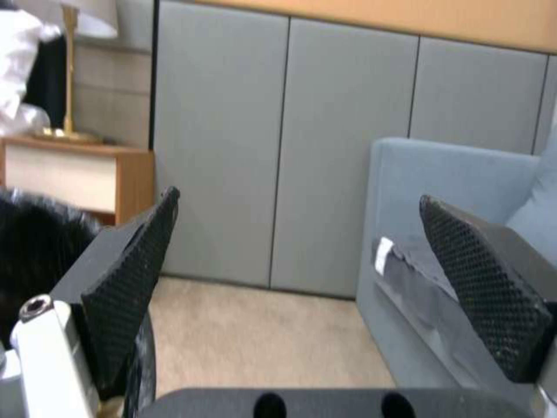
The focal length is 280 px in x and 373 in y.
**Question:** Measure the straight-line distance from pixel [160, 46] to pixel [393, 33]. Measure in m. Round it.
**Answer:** around 0.95 meters

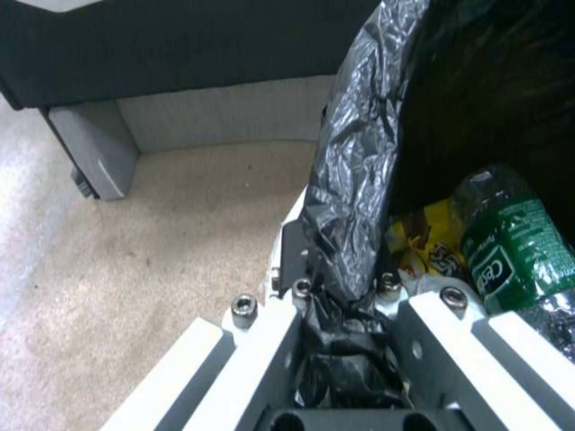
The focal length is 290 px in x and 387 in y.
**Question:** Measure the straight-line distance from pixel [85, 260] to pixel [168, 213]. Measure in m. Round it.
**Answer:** around 0.17 meters

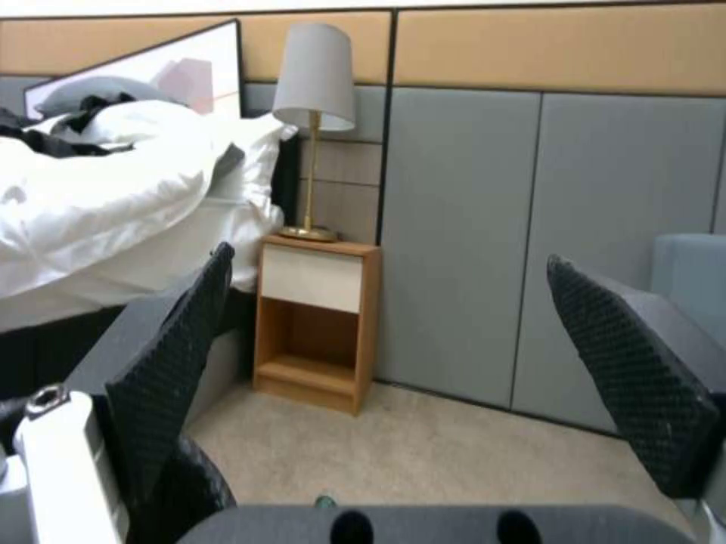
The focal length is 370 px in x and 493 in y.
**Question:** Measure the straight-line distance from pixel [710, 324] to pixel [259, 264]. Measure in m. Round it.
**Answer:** around 1.35 meters

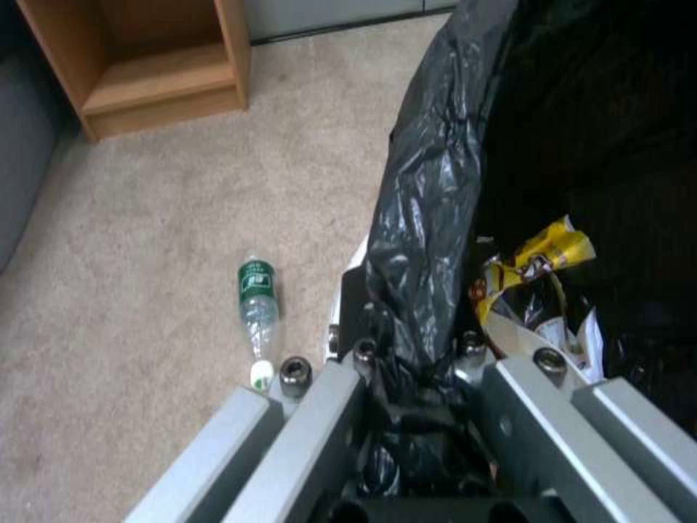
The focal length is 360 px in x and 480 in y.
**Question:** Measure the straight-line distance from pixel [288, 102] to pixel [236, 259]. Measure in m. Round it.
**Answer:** around 0.41 meters

